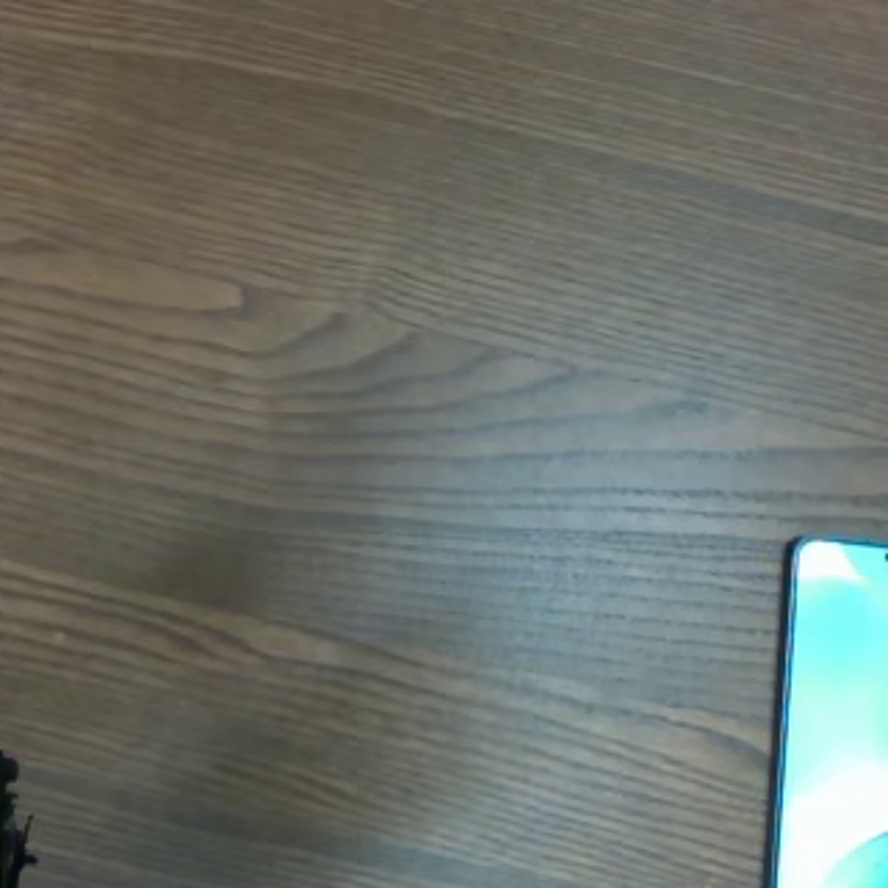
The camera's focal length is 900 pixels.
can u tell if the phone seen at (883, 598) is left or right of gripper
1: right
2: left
1
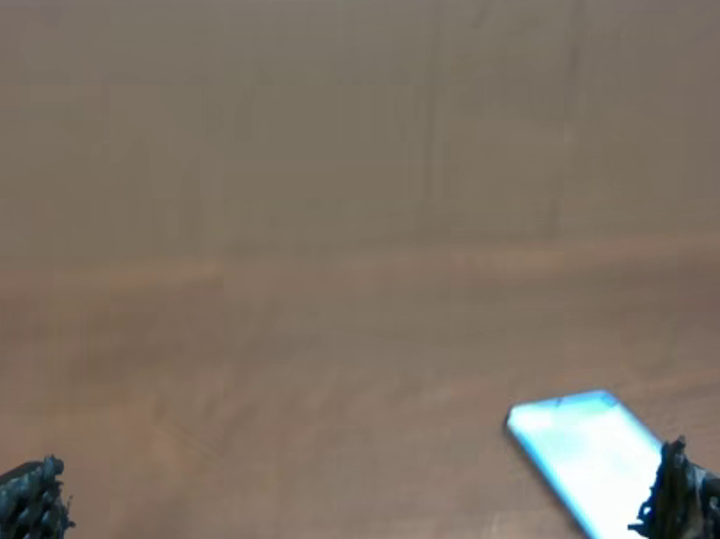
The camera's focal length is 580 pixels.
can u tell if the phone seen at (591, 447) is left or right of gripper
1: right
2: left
1
